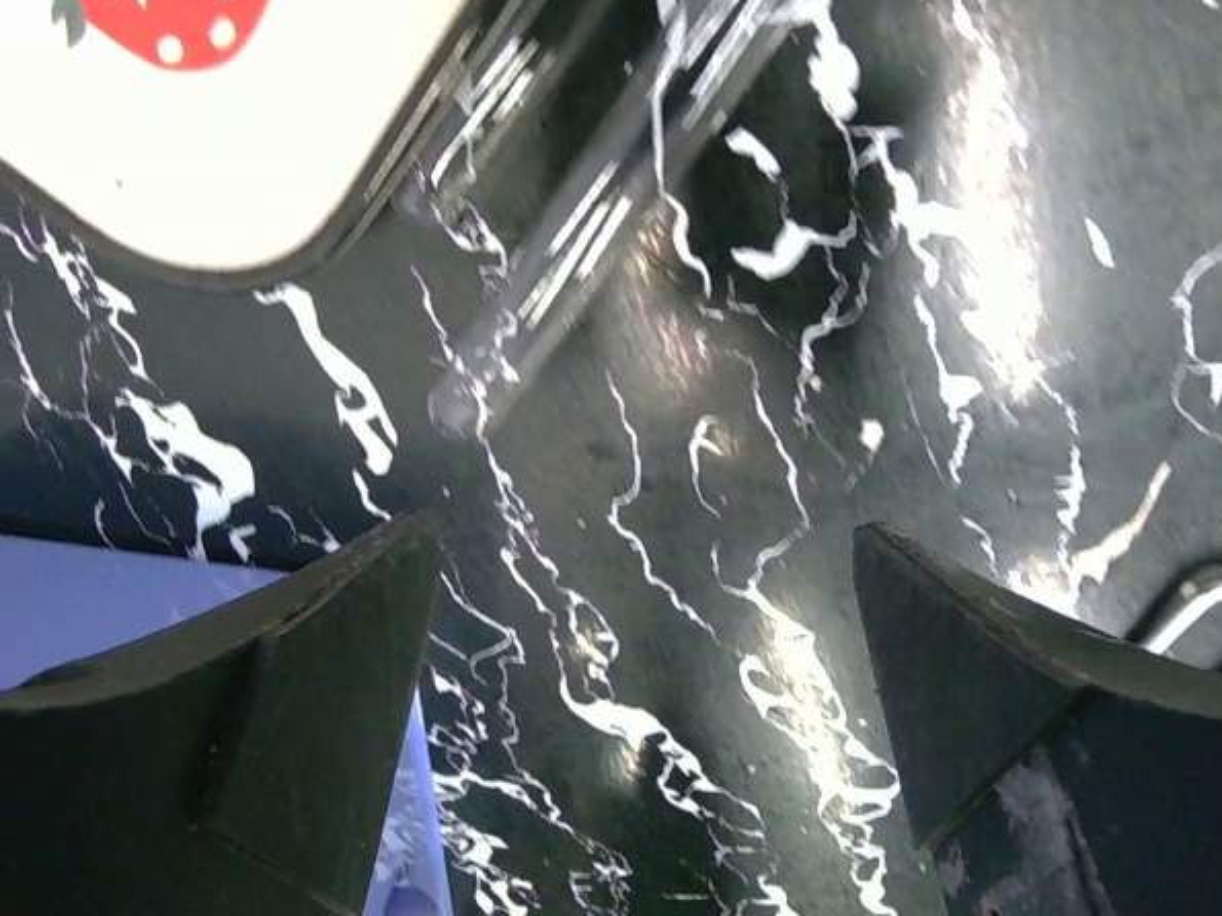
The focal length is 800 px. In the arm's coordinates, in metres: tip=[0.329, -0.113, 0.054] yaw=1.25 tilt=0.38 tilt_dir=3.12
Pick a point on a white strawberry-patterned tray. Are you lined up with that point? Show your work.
White strawberry-patterned tray: at (202, 83)
Where the gripper would land: (674, 423)
Offset right in the image ~ -0.094 m
Offset up in the image ~ 0.073 m
Image right, in the arm's axes = (cos(yaw), sin(yaw)) = (cos(1.25), sin(1.25)) = (0.315, 0.949)
Image up, in the arm's axes = (-sin(yaw), cos(yaw)) = (-0.949, 0.315)
Move = offset right * image right + offset up * image up = -0.094 * (0.315, 0.949) + 0.073 * (-0.949, 0.315) = (-0.099, -0.066) m
New position = tip + move = (0.329, -0.113) + (-0.099, -0.066) = (0.230, -0.179) m
Distance to move = sqrt((-0.099)**2 + (-0.066)**2) = 0.119 m
Lined up (within 0.02 m)? 0.119 >= 0.02, so no
